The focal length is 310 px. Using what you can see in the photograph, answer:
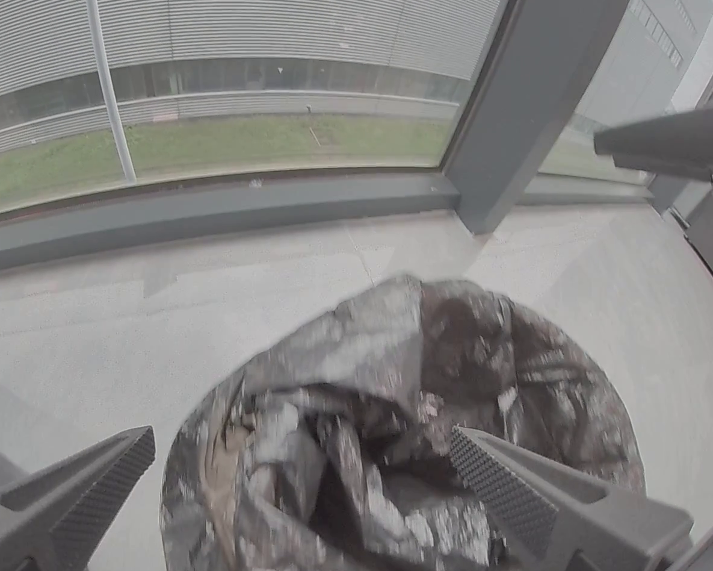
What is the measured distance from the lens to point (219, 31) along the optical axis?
0.997ft

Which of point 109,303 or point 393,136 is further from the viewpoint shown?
point 393,136

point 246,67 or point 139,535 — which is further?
point 246,67

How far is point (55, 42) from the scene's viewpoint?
0.664 ft

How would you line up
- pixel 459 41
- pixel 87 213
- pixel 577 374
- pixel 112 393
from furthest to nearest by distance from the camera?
pixel 459 41
pixel 87 213
pixel 112 393
pixel 577 374

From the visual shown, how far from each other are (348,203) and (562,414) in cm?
43.0

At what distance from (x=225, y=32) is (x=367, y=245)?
38.0cm

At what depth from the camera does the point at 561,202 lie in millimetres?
827

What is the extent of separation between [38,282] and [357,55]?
23.31 inches

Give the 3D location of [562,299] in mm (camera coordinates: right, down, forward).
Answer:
(419, 29, 591)

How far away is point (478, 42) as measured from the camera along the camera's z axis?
45.6 centimetres

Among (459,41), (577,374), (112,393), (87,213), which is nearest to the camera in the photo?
(577,374)

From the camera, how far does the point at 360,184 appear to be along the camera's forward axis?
547 mm

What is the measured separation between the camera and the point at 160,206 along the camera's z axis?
401mm

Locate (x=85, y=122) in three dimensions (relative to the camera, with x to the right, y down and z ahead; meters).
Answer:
(-0.361, -0.228, 0.296)

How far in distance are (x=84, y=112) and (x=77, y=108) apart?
0.012 m

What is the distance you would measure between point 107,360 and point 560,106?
2.378 feet

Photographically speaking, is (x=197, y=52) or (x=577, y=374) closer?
(x=577, y=374)

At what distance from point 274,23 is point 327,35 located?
3.10 inches

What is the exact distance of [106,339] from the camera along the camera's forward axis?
12.31 inches

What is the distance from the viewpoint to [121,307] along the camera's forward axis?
343mm

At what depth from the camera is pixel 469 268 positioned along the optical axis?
561 mm

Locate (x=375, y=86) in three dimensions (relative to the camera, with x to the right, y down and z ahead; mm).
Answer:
(41, -323, 463)
